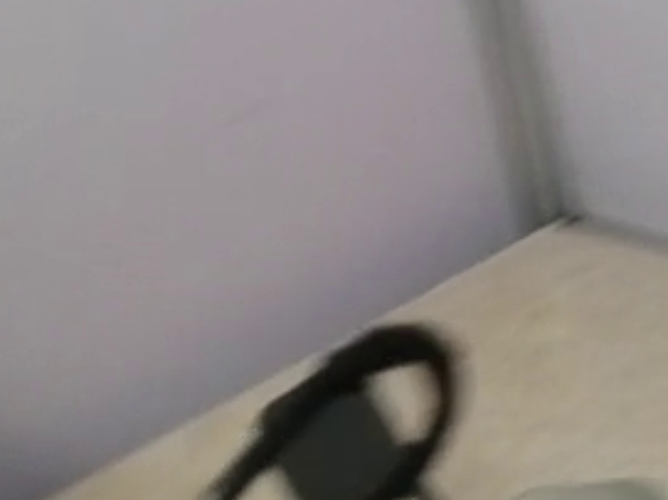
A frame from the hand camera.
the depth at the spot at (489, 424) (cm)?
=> About 77.9 centimetres from the camera.
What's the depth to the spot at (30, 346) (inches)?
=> 33.6 inches, roughly.
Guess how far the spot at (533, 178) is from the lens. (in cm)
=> 106.3 centimetres or so.
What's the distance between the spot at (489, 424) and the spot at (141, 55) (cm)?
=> ~34.5 centimetres
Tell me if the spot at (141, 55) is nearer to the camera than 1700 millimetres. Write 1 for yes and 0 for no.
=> 1
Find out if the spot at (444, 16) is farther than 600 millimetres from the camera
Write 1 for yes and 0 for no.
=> 1
